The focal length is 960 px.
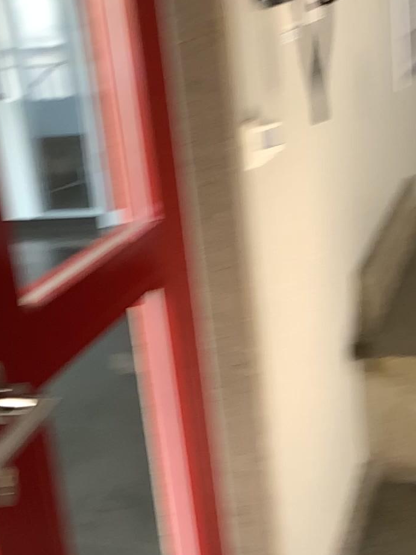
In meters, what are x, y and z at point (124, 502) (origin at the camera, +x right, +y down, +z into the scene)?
(-0.24, 0.66, 2.79)

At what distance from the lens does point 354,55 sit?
289 centimetres

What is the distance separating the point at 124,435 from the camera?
3253 mm

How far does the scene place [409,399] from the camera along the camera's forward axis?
8.77 ft

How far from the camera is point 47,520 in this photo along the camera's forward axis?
1097mm

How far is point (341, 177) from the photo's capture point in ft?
8.59

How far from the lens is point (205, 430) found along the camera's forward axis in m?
1.62

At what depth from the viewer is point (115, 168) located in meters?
1.39

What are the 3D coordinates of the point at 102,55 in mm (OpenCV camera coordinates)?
(-147, -307, 1351)

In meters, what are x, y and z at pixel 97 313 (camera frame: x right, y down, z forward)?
(-0.15, 0.05, 1.27)

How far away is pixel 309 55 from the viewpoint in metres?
2.34

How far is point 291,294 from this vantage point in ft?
6.98
